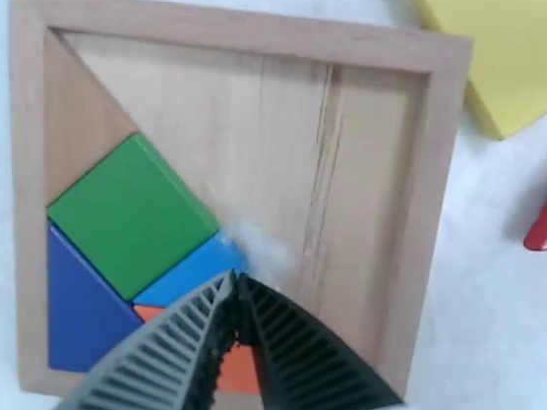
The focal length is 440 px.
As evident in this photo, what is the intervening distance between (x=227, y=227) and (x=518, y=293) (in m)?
0.10

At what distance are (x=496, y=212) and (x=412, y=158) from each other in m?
0.03

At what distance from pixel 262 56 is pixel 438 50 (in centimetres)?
5.0

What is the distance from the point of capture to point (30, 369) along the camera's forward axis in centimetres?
14.3

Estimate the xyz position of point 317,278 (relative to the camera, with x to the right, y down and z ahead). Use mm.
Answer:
(14, 23, 141)

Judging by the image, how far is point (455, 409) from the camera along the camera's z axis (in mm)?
151

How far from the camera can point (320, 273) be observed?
0.14 meters

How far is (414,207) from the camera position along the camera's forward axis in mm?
137

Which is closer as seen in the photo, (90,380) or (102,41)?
(90,380)

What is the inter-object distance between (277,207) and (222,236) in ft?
0.06

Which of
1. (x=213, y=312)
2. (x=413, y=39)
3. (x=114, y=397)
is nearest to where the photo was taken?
(x=114, y=397)

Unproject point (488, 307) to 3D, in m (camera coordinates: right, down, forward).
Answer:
(0.069, 0.033, 0.145)

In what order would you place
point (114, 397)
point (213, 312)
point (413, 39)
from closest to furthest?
point (114, 397), point (213, 312), point (413, 39)

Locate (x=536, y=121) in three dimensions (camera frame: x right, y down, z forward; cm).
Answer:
(7.9, -2.5, 13.6)

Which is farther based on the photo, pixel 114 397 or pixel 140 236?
pixel 140 236

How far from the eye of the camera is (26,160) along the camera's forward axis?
5.25 inches

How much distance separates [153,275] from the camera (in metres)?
0.14

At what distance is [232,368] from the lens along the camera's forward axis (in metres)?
0.14

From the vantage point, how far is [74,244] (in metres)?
0.14

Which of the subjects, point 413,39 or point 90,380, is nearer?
point 90,380

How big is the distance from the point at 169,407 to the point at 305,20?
0.344 ft

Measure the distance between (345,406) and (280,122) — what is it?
0.08 m

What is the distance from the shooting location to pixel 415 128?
13.4 centimetres
